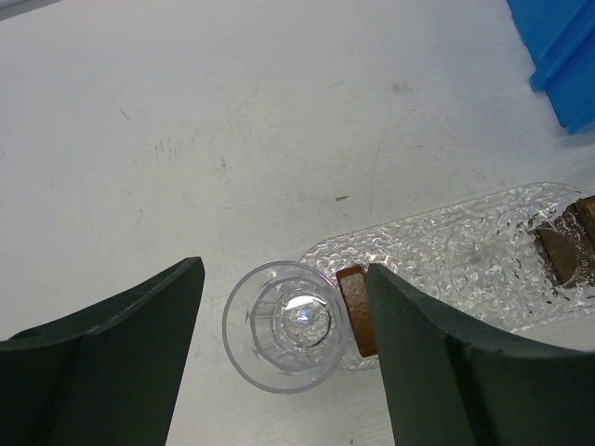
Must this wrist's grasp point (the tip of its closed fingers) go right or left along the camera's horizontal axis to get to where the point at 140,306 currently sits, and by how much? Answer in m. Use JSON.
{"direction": "left", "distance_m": 0.035}

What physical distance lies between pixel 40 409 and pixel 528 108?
1.344ft

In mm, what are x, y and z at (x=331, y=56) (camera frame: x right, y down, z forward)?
(38, -179, 382)

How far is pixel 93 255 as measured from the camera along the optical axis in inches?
14.38

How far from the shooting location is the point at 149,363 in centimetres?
9.9

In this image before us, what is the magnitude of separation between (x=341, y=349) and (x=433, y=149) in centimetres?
21.5

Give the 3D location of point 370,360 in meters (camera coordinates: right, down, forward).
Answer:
(0.063, 0.113, 0.308)

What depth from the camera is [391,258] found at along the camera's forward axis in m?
0.323

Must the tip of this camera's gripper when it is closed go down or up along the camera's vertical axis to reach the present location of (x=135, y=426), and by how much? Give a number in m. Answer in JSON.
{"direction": "down", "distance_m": 0.033}

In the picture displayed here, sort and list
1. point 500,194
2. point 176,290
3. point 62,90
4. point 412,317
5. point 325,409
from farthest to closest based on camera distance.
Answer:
point 62,90 > point 500,194 > point 325,409 > point 176,290 > point 412,317

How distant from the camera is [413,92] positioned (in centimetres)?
36.0

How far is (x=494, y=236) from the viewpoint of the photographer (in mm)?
316

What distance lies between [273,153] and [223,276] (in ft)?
0.425

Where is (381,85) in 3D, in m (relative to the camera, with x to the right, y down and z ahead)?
(0.087, -0.143, 0.367)

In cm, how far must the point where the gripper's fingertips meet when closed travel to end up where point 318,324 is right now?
18.2

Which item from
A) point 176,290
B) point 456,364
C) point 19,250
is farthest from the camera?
point 19,250

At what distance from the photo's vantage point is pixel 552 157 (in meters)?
0.327

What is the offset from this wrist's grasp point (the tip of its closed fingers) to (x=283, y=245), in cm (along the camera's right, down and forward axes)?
(-0.7, 0.0, 19.2)

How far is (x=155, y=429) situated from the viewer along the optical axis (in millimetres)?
105

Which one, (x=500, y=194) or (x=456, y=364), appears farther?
(x=500, y=194)

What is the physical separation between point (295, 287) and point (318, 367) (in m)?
0.098

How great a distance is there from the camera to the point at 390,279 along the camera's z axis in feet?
0.391

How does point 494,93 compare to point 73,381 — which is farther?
point 494,93

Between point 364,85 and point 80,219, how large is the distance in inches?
12.75

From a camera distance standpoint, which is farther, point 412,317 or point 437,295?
point 437,295

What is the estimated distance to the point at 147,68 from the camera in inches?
16.13

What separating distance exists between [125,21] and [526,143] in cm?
45.8
